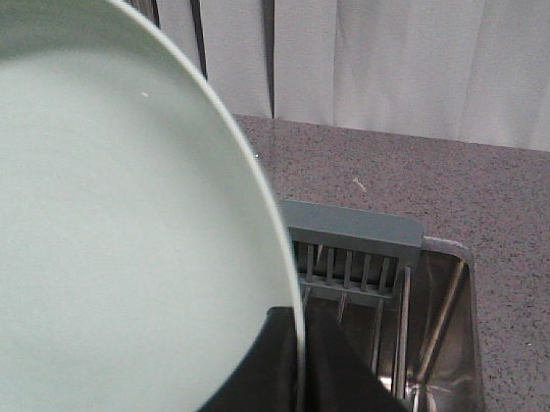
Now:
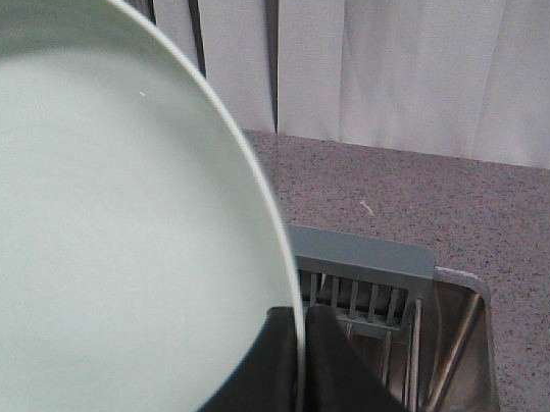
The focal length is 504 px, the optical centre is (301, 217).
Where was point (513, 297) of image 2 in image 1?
[495, 261]
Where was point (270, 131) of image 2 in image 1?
[268, 116]
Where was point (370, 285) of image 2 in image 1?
[363, 255]
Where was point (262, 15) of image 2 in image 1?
[260, 5]
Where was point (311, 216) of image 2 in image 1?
[308, 193]
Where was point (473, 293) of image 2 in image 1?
[459, 260]
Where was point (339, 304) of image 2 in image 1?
[334, 275]
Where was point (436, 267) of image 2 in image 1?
[424, 237]
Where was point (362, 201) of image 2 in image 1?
[355, 179]
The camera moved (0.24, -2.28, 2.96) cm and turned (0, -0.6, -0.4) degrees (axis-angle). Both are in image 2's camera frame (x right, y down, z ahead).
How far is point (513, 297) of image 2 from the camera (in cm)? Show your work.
Match in image 1: (495, 261)
Lens distortion: small
Without the rotation = (495, 261) rotated by (0, 0.6, 0.4) degrees = (501, 263)
Shift in y = 263 - 297 = -34 px
Pixels from centre = 263 - 217 = 46 px
Depth = (focal length * move down - pixels from centre * move ahead) / shift = (504 * (-2.28) - 46 * 2.96) / (-34) = (-1149.12 - 136.16) / (-34) = -1285.28 / (-34) = 37.8 cm
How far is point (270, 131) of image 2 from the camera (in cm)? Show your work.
Match in image 1: (268, 116)
Lens distortion: small
Without the rotation = (268, 116) rotated by (0, 0.6, 0.4) degrees = (274, 116)
Shift in y = 116 - 131 = -15 px
Pixels from centre = 116 - 217 = -101 px
Depth = (focal length * move down - pixels from centre * move ahead) / shift = (504 * (-2.28) - (-101) * 2.96) / (-15) = (-1149.12 - (-298.96)) / (-15) = -850.16 / (-15) = 56.7 cm
